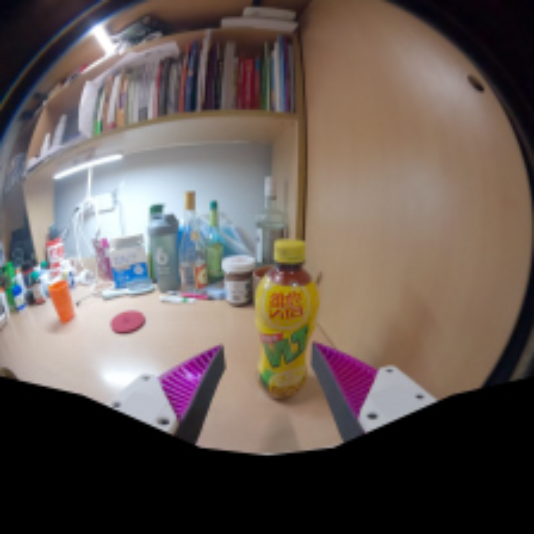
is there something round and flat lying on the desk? yes, a red disc
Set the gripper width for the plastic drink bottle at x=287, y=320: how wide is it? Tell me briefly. Around 59 millimeters across.
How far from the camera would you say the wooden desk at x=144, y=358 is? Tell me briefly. Its depth is about 288 millimeters.
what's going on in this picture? a gripper with purple-lined fingers is facing a yellow drink bottle on a cluttered wooden desk, with a shelf of books above.
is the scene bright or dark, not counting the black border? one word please bright
